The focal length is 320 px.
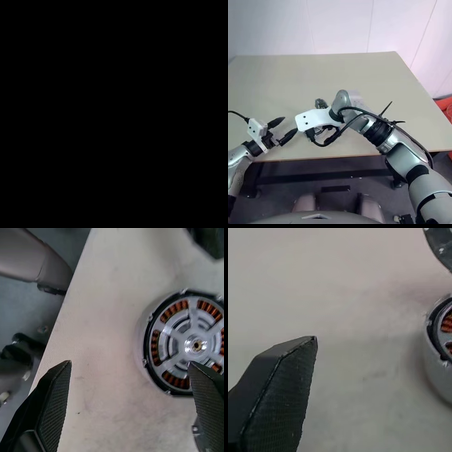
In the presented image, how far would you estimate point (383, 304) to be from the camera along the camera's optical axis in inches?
8.95

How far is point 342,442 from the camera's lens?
14.4 cm

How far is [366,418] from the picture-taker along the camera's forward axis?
6.01 inches

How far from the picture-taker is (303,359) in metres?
0.094

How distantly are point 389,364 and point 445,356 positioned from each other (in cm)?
3.8

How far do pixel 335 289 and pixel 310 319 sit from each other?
43 mm

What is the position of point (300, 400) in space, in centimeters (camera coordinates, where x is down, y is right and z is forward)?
(1.6, -1.0, 9.0)

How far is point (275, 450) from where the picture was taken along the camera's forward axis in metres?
0.073

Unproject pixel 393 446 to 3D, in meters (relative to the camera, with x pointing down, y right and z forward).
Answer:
(0.047, 0.024, 0.139)

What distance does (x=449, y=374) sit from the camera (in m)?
0.143

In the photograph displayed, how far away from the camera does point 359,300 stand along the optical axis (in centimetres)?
23.5

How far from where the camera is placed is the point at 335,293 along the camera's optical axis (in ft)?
0.809

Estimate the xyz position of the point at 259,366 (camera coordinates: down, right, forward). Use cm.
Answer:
(0.6, -1.8, 7.7)

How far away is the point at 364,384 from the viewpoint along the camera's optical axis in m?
0.169
